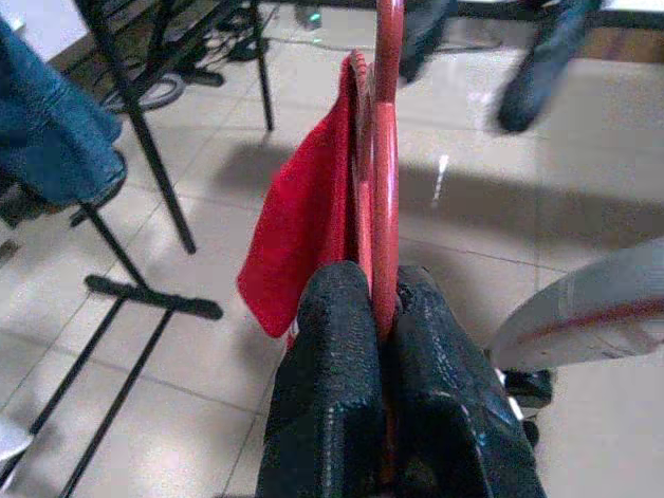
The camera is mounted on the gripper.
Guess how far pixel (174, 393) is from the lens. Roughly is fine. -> 92 cm.
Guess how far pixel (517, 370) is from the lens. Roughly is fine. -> 56 cm.
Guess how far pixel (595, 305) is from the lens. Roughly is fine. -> 41 cm.
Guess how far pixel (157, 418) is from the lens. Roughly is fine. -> 89 cm.
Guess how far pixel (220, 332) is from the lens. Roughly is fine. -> 101 cm.
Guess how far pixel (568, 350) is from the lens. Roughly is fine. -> 47 cm.
